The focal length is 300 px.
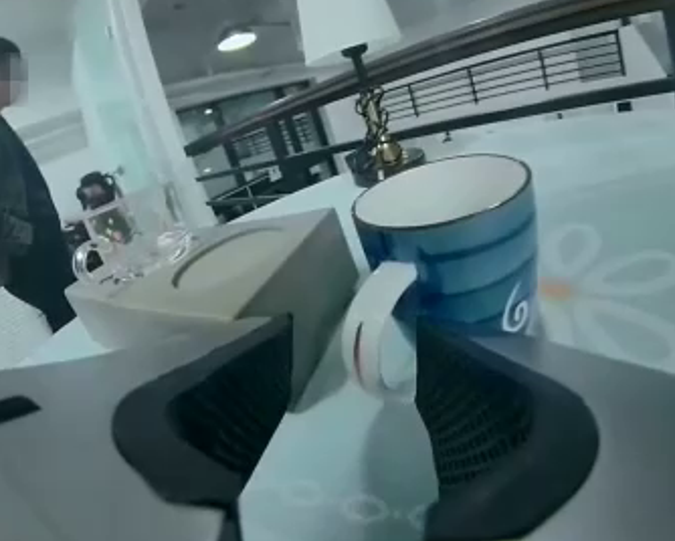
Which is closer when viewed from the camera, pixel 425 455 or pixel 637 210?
pixel 425 455

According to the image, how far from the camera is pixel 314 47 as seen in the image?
0.358 m

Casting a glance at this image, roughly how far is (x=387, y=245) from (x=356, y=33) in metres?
0.361

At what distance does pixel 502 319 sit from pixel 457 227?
5.1cm

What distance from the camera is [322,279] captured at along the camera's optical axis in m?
0.198

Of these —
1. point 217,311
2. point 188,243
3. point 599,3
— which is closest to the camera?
point 217,311

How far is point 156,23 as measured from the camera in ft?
9.551

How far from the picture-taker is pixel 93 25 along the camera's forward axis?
3.866ft

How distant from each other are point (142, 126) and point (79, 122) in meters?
2.976

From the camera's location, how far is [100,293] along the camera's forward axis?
0.703ft

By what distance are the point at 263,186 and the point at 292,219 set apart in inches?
232.04

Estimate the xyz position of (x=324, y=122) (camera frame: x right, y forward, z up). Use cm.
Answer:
(-31.7, 617.1, 322.3)

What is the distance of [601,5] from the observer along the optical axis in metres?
0.327

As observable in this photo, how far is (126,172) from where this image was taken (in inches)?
72.77

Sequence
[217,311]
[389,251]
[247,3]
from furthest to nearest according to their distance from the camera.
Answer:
[247,3] → [217,311] → [389,251]

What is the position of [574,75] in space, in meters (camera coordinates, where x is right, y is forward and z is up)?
(3.917, 3.457, 2.884)

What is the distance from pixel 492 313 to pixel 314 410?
10.0cm

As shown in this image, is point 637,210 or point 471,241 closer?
point 471,241

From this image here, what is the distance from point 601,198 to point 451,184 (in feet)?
0.624

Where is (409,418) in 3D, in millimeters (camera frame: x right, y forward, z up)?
(31, 140, -69)

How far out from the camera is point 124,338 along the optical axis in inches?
8.54

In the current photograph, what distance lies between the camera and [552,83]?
3.647 m

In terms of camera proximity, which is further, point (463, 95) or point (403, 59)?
point (463, 95)
